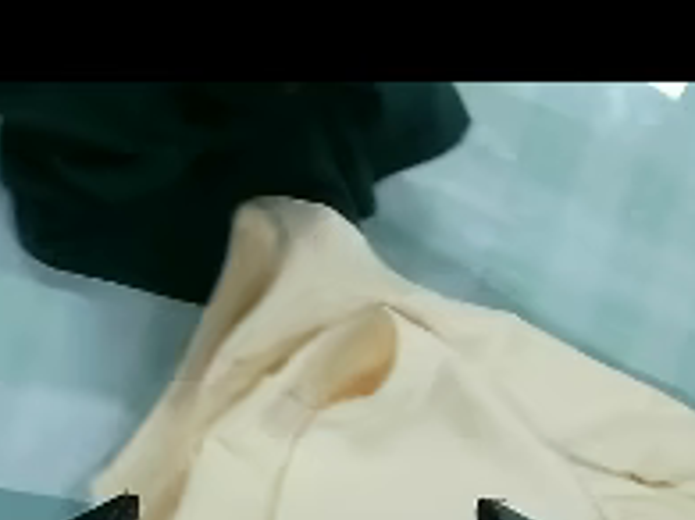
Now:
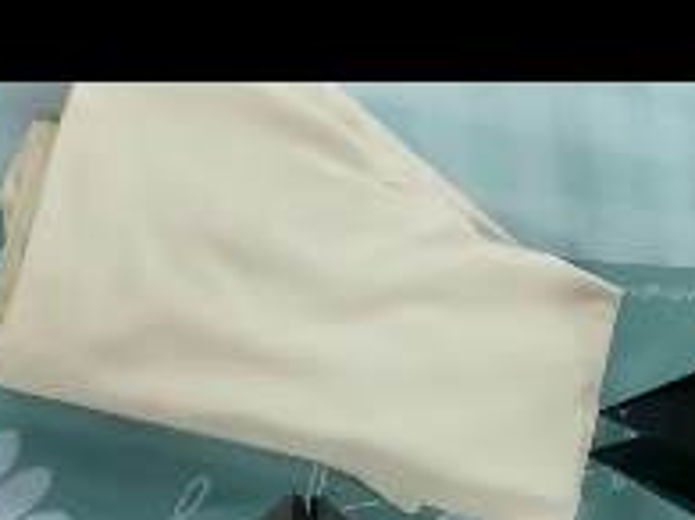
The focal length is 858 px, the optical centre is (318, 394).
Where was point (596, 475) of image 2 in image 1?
out of view
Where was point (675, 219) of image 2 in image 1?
out of view
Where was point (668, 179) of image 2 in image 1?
out of view
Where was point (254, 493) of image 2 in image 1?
out of view
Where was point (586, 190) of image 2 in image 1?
out of view
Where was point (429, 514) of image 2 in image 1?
out of view
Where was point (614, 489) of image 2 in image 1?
out of view
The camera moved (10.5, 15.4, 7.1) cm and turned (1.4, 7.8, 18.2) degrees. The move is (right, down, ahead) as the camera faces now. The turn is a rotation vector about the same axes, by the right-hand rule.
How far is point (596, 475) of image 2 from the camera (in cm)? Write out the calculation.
Match in image 1: out of view, so can't triangulate
Estimated depth: about 52.8 cm
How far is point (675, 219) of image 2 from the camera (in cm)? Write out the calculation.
Match in image 1: out of view, so can't triangulate
Estimated depth: about 61.1 cm
